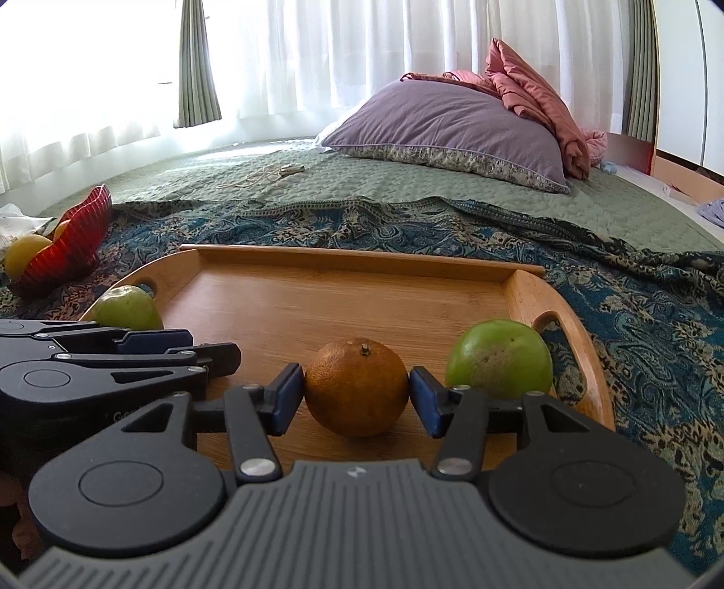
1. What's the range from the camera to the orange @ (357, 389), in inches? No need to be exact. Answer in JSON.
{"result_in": 5}
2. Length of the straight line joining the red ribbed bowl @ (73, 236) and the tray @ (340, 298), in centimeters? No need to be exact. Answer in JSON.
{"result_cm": 35}
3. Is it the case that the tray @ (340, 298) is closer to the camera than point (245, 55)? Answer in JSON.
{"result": true}
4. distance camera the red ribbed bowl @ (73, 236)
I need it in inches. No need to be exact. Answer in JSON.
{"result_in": 12}
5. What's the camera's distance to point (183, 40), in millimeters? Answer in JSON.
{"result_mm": 1136}
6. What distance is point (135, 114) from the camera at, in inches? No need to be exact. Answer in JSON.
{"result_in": 45}
